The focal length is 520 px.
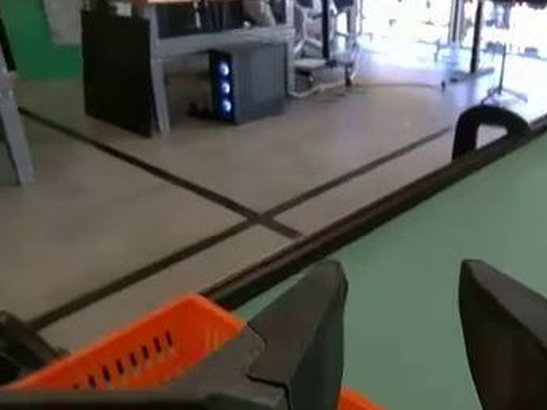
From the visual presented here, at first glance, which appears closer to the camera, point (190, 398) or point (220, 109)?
point (190, 398)

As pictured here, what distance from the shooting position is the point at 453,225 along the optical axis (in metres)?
0.444

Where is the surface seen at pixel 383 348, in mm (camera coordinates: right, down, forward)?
(67, 87, 308)

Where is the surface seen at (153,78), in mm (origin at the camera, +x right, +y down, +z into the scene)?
(-610, -659, 2813)

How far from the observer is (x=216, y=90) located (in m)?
3.119

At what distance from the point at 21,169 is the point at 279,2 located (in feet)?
6.457

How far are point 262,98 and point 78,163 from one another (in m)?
1.136

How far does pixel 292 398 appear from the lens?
2.41 inches

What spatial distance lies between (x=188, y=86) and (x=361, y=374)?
11.308 feet

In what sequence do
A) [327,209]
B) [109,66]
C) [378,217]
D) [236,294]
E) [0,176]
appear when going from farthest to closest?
[109,66]
[0,176]
[327,209]
[378,217]
[236,294]

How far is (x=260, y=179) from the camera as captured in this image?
240.0 cm

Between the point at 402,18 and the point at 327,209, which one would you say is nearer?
the point at 327,209

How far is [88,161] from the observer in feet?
8.721

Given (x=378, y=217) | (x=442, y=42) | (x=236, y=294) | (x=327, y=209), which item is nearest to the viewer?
(x=236, y=294)

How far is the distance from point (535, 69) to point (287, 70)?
183.7 cm

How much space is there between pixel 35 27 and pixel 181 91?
111.7 cm

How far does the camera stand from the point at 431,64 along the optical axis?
4.072 meters

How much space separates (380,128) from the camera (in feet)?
9.890

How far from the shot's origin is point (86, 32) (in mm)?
3053

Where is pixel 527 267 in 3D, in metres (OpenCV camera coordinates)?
(0.197, 0.049, 0.378)

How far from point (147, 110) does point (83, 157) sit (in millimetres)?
417

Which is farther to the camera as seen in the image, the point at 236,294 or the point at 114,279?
the point at 114,279

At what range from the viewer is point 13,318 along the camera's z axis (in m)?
0.327
